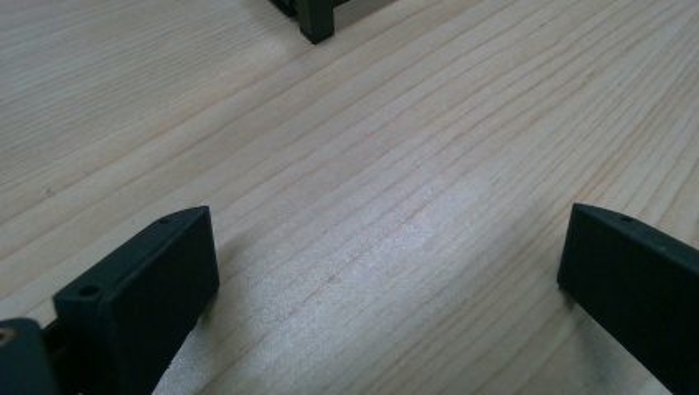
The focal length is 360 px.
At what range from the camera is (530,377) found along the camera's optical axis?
0.044 metres

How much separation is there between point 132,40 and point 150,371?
6.1cm

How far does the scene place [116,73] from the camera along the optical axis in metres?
0.063

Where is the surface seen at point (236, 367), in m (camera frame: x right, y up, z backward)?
(-0.014, -0.021, -0.044)

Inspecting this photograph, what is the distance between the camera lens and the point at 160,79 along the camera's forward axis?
63mm

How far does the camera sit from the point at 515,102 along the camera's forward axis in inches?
2.41

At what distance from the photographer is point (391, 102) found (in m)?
0.061

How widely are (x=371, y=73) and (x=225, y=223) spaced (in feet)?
0.118

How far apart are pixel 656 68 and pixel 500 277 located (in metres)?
0.052

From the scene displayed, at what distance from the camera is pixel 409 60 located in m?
0.065

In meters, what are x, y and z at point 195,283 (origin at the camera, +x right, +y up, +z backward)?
(-0.017, -0.010, -0.040)

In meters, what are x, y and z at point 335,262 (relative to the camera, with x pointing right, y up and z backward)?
(-0.002, -0.009, -0.049)

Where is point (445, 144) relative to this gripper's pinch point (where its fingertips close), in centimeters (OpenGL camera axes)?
(0.6, 1.6, 5.6)

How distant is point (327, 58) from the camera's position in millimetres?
65

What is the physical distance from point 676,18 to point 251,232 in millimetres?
90

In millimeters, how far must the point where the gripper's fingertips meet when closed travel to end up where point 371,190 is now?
60

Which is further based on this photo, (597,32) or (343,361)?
(597,32)

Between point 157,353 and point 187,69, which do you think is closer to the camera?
point 157,353

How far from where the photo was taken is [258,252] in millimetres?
50

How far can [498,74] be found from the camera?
0.064m

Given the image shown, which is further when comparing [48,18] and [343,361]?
[48,18]

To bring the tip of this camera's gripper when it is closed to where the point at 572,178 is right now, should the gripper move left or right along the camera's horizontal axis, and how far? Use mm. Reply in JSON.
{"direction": "right", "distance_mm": 25}

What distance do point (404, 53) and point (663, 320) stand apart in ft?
0.176
